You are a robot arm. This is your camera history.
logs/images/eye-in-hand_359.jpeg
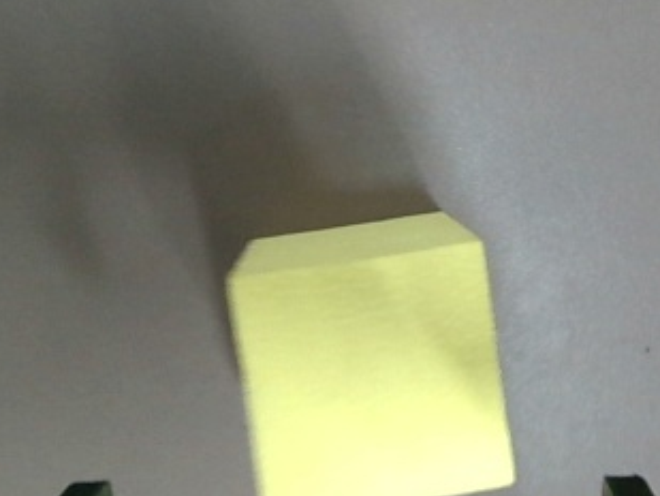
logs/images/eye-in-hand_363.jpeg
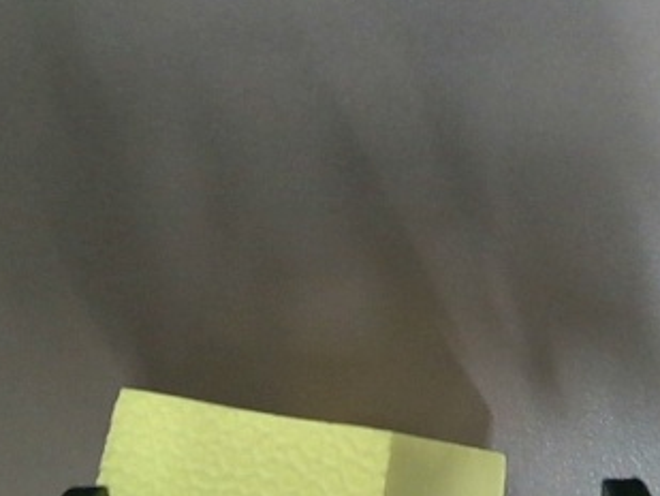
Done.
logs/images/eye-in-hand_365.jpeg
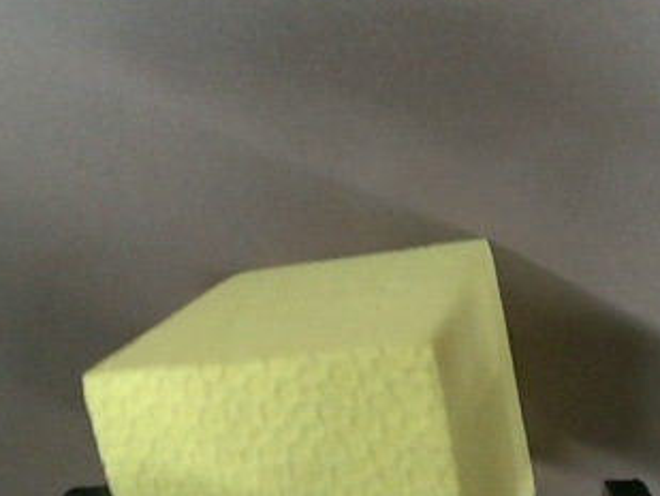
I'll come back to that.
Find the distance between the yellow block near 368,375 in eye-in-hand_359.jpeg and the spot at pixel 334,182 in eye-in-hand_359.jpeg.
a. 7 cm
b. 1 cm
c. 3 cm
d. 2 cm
a.
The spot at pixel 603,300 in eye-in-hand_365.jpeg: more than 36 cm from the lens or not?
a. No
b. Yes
a.
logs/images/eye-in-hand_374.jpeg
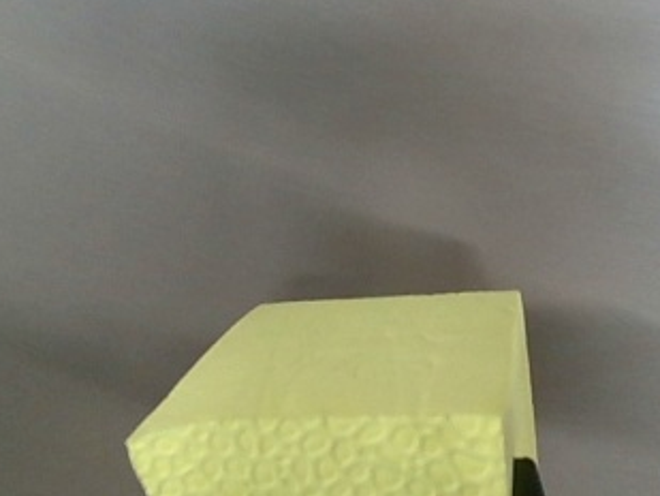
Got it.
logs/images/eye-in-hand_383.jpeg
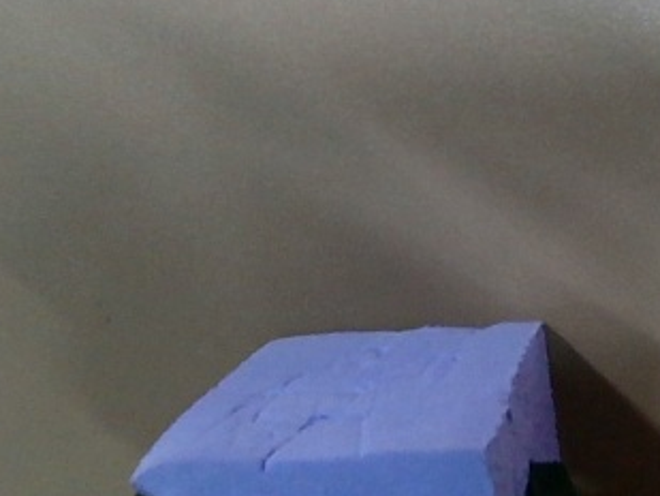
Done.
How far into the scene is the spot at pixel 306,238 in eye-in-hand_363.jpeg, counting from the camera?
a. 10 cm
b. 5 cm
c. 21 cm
c.
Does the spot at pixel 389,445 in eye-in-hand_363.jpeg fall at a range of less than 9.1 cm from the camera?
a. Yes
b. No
b.
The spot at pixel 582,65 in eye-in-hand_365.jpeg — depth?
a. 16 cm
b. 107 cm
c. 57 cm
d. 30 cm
a.
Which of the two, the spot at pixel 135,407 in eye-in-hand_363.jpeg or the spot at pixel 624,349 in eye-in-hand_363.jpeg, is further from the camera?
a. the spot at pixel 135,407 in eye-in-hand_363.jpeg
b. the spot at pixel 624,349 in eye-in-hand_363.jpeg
b.
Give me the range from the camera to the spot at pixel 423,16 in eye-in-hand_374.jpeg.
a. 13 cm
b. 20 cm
b.
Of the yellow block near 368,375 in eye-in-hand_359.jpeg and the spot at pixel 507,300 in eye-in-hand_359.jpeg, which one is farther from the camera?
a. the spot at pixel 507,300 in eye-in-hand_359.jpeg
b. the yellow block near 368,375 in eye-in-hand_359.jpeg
a.
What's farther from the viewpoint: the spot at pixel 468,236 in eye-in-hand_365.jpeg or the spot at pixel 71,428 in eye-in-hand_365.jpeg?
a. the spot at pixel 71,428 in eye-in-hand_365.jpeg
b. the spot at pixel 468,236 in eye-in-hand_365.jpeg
a.
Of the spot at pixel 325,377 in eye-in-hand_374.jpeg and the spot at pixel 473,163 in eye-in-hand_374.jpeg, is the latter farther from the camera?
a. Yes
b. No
a.
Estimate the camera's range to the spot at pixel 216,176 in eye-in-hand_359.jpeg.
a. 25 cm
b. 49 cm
a.
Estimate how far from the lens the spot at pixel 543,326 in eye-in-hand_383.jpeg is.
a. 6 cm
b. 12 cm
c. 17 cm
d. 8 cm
c.
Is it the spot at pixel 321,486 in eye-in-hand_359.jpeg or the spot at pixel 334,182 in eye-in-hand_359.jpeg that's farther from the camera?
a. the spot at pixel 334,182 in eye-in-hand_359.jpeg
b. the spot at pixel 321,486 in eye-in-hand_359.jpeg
a.
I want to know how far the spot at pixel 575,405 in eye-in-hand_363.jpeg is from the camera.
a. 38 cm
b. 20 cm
b.
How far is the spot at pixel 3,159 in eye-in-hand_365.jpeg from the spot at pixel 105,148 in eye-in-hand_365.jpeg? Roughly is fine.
3 cm
